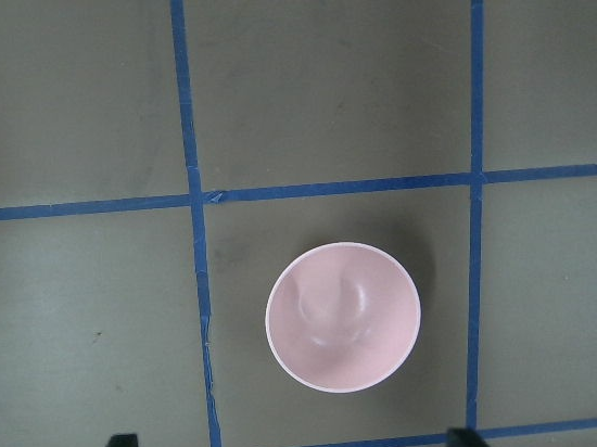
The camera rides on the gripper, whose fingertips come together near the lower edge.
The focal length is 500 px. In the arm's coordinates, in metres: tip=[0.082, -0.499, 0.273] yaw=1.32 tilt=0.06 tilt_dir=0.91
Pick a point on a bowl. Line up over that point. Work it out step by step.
Bowl: at (342, 320)
Going straight down, the gripper lands at: (252, 289)
Offset right in the picture ≈ 0.078 m
Offset up in the picture ≈ -0.029 m
Picture right, in the arm's axes = (cos(yaw), sin(yaw)) = (cos(1.32), sin(1.32)) = (0.248, 0.969)
Picture up, in the arm's axes = (-sin(yaw), cos(yaw)) = (-0.969, 0.248)
Move = offset right × picture right + offset up × picture up = 0.078 × (0.248, 0.969) + (-0.029) × (-0.969, 0.248) = (0.047, 0.068) m
Target = tip + move = (0.082, -0.499) + (0.047, 0.068) = (0.129, -0.431) m
Distance to move = √(0.047² + 0.068²) = 0.083 m
Lined up already (within 0.02 m)? 0.083 ≥ 0.02, so no
